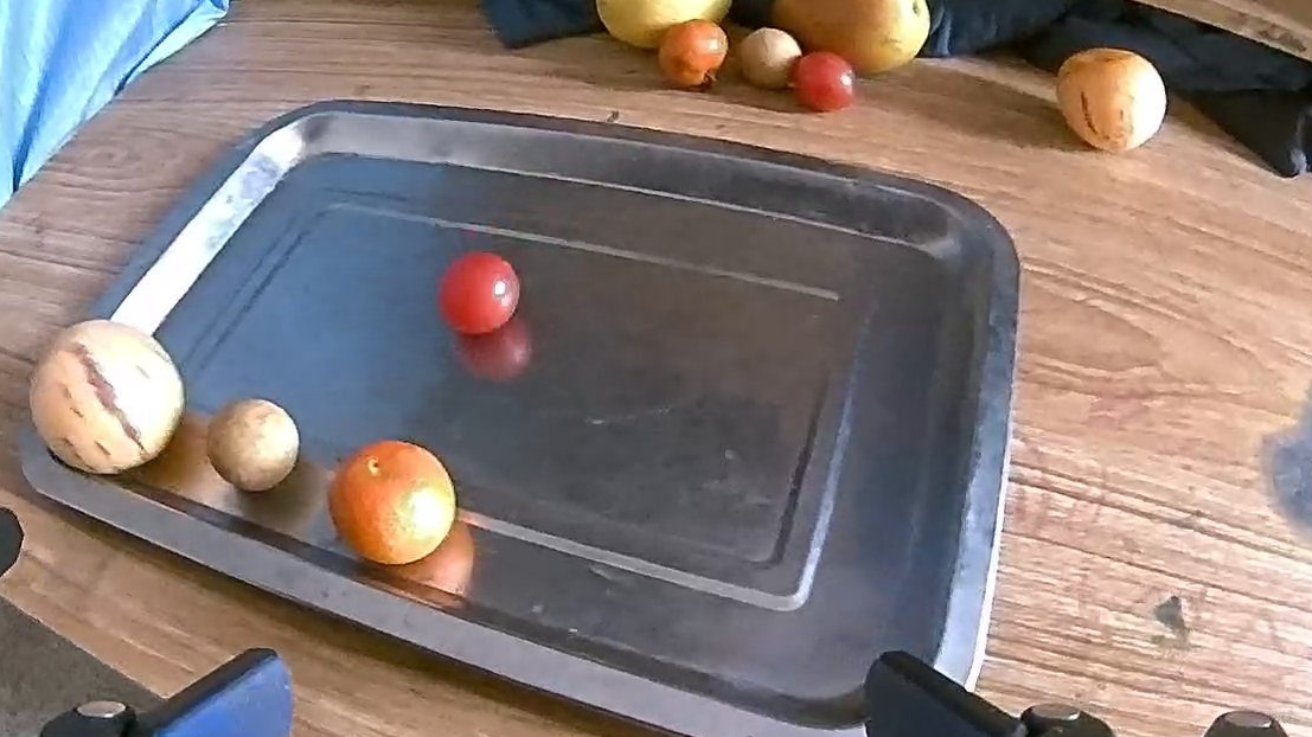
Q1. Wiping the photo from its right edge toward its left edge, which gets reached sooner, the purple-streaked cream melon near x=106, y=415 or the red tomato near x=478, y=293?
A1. the red tomato

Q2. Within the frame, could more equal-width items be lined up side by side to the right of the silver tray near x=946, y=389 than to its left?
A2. no

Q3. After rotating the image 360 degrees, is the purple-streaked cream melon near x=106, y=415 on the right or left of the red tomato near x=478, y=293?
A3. left

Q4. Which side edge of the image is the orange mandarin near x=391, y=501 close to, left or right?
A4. left

